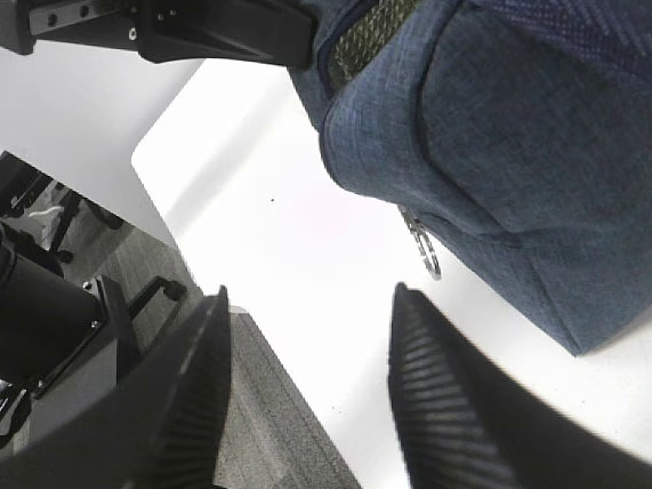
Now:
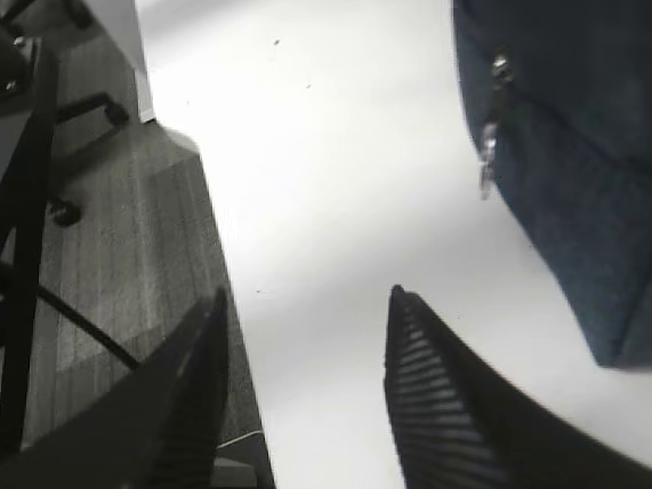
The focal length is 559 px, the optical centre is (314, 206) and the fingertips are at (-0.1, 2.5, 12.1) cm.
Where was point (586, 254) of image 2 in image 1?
[512, 289]
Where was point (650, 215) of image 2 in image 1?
[515, 258]
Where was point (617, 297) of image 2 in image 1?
[542, 309]
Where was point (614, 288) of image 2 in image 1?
[538, 304]
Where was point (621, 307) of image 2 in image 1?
[550, 315]
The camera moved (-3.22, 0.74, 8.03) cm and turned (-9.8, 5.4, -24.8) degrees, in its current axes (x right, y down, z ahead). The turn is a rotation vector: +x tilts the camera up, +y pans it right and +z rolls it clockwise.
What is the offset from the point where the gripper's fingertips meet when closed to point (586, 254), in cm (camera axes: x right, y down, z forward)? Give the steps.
Same point in image 1: (512, 289)
Lens distortion: small
Without the rotation = (512, 289) rotated by (9.8, -5.4, 24.8) degrees = (422, 256)
Disparity in x = 422 - 586 = -164 px
Pixels from centre = 422 - 314 = 108 px
Depth = (focal length · move right - pixels from centre · move ahead) / disparity = (559 · (-3.22) - 108 · 8.03) / (-164) = (-1799.98 - 867.24) / (-164) = -2667.22 / (-164) = 16.3 cm
Right of the camera = (x - centre x) · depth / focal length = (586 - 314) · 16.3 / 559 = 7.9 cm
Down from the camera = (y - centre y) · depth / focal length = (254 - 206) · 16.3 / 559 = 1.4 cm
From the fingertips = (right, down, depth) - fingertips = (7.9, 1.4, 16.3) - (-0.1, 2.5, 12.1) = (8.0, -1.1, 4.2) cm
Would closing now pinch that exact spot? no
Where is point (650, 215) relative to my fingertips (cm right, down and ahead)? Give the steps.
Same point in image 1: (515, 258)
Lens distortion: small
Without the rotation = (515, 258) rotated by (9.8, -5.4, 24.8) degrees = (438, 230)
Disparity in x = 438 - 650 = -212 px
Pixels from centre = 438 - 314 = 124 px
Depth = (focal length · move right - pixels from centre · move ahead) / disparity = (559 · (-3.22) - 124 · 8.03) / (-212) = (-1799.98 - 995.72) / (-212) = -2795.7 / (-212) = 13.2 cm
Right of the camera = (x - centre x) · depth / focal length = (650 - 314) · 13.2 / 559 = 7.9 cm
Down from the camera = (y - centre y) · depth / focal length = (215 - 206) · 13.2 / 559 = 0.2 cm
From the fingertips = (right, down, depth) - fingertips = (7.9, 0.2, 13.2) - (-0.1, 2.5, 12.1) = (8.0, -2.3, 1.1) cm
Would closing now pinch that exact spot? no
